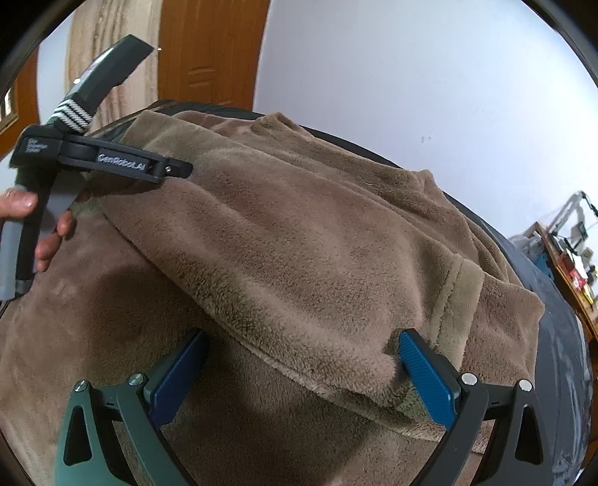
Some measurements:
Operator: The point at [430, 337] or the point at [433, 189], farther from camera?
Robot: the point at [433, 189]
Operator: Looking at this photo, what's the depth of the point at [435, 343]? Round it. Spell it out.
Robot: eleven centimetres
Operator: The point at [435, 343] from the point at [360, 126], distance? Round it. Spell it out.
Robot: one hundred fifty-two centimetres
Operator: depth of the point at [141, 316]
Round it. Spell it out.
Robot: eleven centimetres
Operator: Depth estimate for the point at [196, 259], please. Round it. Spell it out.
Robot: twelve centimetres
